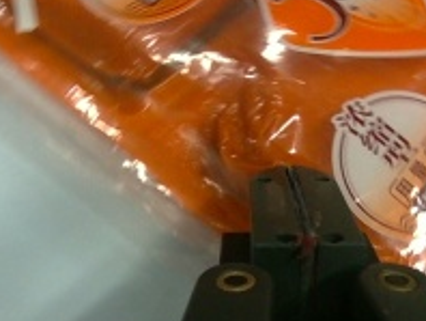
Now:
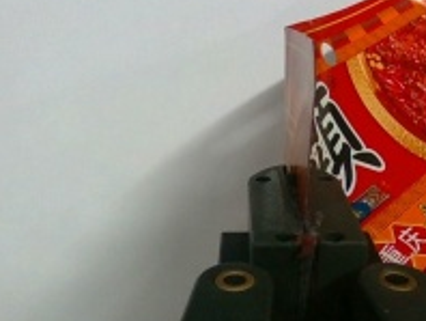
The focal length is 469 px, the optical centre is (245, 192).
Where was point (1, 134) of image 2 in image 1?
out of view
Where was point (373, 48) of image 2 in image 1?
out of view
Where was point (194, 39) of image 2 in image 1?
out of view
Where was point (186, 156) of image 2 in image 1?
out of view
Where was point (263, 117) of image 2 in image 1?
out of view
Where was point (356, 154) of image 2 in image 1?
out of view
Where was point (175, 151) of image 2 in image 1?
out of view
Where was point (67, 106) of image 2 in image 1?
out of view
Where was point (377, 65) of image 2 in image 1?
out of view
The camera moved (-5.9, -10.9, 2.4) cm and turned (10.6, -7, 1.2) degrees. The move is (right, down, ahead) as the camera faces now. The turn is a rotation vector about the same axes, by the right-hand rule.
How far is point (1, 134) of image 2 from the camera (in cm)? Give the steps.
In image 1: out of view, so can't triangulate
Estimated depth ≈ 18.7 cm
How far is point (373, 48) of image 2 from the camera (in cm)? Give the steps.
In image 1: out of view, so can't triangulate
Estimated depth ≈ 15.9 cm
